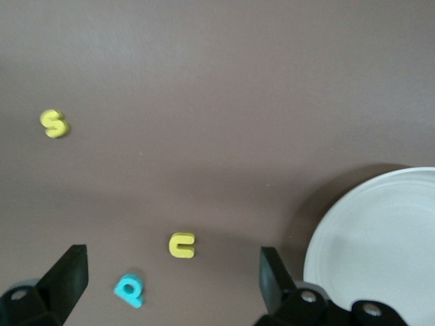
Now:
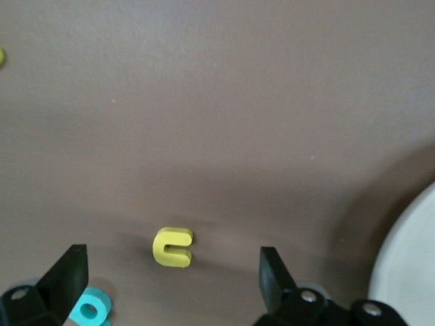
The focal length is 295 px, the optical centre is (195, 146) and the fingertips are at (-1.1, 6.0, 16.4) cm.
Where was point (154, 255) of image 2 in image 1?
[170, 250]
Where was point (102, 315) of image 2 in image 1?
[137, 291]
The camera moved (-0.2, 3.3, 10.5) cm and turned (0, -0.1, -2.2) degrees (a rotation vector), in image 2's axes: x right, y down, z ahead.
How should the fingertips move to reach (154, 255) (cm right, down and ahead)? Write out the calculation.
Same point in image 1: (170, 250)
Lens distortion: small
Without the rotation = (170, 250) rotated by (0, 0.1, 2.2) degrees = (167, 249)
Shift in x = 167 - 154 = 13 px
Pixels from centre = 167 - 195 = -28 px
Depth = (focal length × move right - pixels from centre × move ahead) / shift = (295 × (-0.2) - (-28) × 10.5) / 13 = (-59 - (-294)) / 13 = 235 / 13 = 18.1 cm
Right of the camera = (x - centre x) × depth / focal length = (154 - 195) × 18.1 / 295 = -2.5 cm
Down from the camera = (y - centre y) × depth / focal length = (255 - 146) × 18.1 / 295 = 6.7 cm
Offset = (right, down, depth) - fingertips = (-2.5, 6.7, 18.1) - (-1.1, 6.0, 16.4) = (-1.4, 0.7, 1.7) cm
Between the fingers? no
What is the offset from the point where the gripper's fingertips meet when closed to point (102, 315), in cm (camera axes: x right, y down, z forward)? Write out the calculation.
Same point in image 1: (137, 291)
Lens distortion: small
Without the rotation = (137, 291) rotated by (0, 0.1, 2.2) degrees = (132, 289)
Shift in x = 132 - 102 = 30 px
Pixels from centre = 132 - 195 = -63 px
Depth = (focal length × move right - pixels from centre × move ahead) / shift = (295 × (-0.2) - (-63) × 10.5) / 30 = (-59 - (-661.5)) / 30 = 602.5 / 30 = 20.1 cm
Right of the camera = (x - centre x) × depth / focal length = (102 - 195) × 20.1 / 295 = -6.3 cm
Down from the camera = (y - centre y) × depth / focal length = (315 - 146) × 20.1 / 295 = 11.5 cm
Offset = (right, down, depth) - fingertips = (-6.3, 11.5, 20.1) - (-1.1, 6.0, 16.4) = (-5.2, 5.5, 3.7) cm
Between the fingers? no
